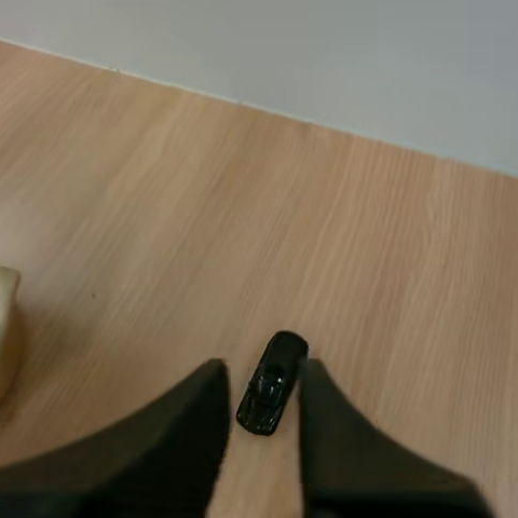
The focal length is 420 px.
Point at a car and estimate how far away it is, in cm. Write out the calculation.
Location: (271, 386)
Opposite edges: (251, 431), (293, 333)
Span in pixels = sqrt((293 - 251)**2 + (431 - 333)**2) = 107 px
True span ~ 6.7 cm
Depth = focal length * true span / span in pixels = 420 * 6.7 / 107 = 26.3 cm
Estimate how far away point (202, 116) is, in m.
0.408
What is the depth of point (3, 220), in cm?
34.0
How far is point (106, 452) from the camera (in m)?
0.065
